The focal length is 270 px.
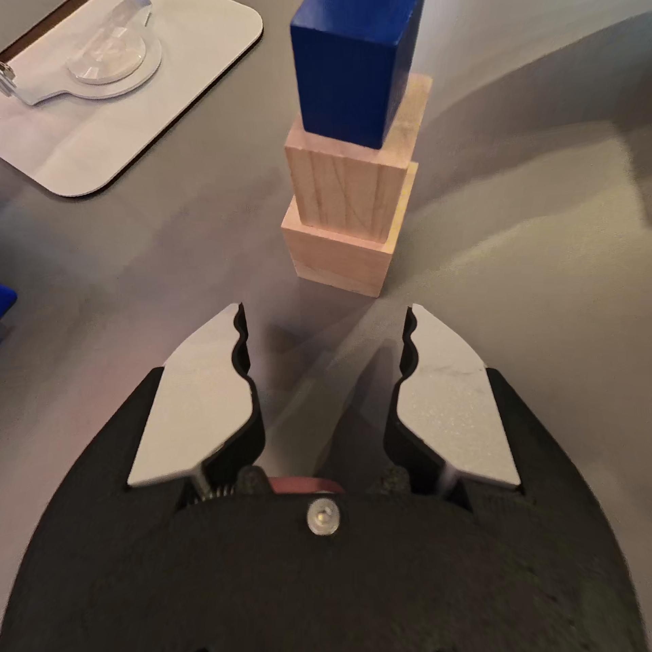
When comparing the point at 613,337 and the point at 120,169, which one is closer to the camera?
the point at 613,337

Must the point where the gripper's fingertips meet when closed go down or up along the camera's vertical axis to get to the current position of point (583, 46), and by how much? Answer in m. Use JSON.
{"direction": "up", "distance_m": 0.206}

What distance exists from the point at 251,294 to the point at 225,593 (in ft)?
0.470

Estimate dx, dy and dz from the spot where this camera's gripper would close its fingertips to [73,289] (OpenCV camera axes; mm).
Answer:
(-161, -13, 31)

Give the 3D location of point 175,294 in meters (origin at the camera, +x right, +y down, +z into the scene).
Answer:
(-0.093, -0.019, 0.169)

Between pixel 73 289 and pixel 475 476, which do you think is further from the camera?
pixel 73 289

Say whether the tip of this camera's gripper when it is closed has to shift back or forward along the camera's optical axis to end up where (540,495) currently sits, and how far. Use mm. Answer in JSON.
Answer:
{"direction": "back", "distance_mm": 87}

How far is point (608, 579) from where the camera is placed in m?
0.045

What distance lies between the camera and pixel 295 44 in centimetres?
6.5

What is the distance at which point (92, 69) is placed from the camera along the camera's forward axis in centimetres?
21.3

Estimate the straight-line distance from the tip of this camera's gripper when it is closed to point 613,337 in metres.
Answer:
0.158

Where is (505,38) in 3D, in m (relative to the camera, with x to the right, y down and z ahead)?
(0.143, -0.229, 0.218)

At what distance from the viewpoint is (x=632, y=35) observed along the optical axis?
21.2 cm

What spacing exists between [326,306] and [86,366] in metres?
0.144

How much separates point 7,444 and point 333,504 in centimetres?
20.2

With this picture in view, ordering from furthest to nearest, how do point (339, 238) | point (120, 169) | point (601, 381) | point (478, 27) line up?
point (478, 27)
point (120, 169)
point (601, 381)
point (339, 238)

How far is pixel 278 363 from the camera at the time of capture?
0.508 feet

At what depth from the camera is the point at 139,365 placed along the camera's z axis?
0.158 metres

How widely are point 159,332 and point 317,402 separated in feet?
0.337

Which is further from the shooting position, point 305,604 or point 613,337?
point 613,337

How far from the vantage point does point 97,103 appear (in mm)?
214

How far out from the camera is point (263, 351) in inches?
6.19

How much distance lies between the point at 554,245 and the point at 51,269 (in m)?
0.319

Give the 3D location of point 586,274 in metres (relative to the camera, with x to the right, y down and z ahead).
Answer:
(0.153, -0.030, 0.161)

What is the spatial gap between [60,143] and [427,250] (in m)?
0.278

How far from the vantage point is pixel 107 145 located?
0.661 ft

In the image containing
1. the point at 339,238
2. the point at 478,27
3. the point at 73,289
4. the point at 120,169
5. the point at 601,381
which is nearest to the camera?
the point at 339,238
